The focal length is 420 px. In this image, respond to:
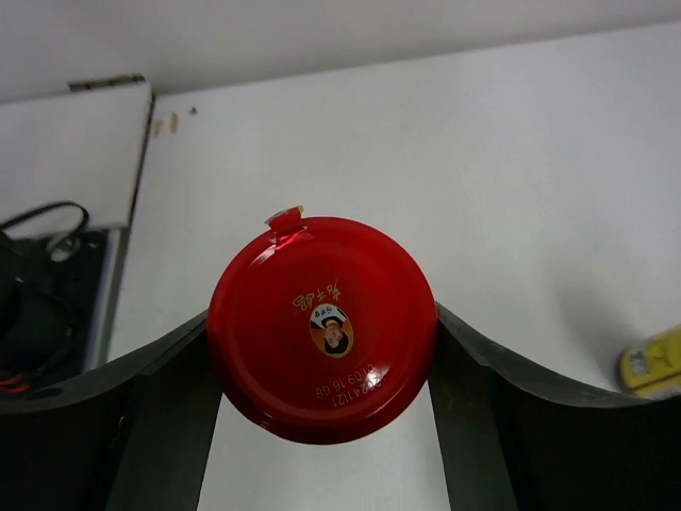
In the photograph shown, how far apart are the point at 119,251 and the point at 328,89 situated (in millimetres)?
263

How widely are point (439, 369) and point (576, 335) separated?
0.741ft

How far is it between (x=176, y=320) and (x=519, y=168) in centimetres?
32.3

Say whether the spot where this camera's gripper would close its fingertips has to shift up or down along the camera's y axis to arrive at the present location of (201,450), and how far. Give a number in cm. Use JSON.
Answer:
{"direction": "down", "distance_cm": 3.5}

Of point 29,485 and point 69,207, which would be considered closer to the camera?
point 29,485

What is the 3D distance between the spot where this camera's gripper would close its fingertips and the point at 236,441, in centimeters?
19.7

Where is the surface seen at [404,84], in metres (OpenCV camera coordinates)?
(0.065, -0.181, 0.436)

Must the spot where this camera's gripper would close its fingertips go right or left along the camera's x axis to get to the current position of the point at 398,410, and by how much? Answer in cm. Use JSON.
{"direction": "right", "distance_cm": 2.0}

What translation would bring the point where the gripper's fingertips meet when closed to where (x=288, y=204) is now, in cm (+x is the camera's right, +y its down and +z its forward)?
(-4.4, -6.8, 23.5)

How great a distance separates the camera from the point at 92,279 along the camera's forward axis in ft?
1.180

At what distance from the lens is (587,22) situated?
437 millimetres

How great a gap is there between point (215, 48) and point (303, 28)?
0.318 ft

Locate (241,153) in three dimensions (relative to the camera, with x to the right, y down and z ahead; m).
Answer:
(-0.101, -0.104, 0.420)

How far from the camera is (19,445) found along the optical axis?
2.06 inches

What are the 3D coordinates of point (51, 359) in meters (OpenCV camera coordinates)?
(-0.224, 0.077, 0.320)

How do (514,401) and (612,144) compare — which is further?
(612,144)

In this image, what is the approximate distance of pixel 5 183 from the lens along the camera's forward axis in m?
0.434

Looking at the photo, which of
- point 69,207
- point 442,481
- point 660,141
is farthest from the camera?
point 69,207

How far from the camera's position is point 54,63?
450 mm

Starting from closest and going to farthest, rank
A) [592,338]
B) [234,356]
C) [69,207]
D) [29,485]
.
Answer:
[29,485] < [234,356] < [592,338] < [69,207]

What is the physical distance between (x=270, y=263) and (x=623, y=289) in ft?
0.986

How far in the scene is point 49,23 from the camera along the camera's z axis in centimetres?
41.1

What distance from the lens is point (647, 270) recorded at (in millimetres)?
317

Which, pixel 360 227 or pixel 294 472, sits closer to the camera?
pixel 360 227

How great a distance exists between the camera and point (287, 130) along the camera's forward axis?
42.6 centimetres

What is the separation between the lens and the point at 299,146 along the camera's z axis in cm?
41.4

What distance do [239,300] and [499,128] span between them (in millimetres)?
354
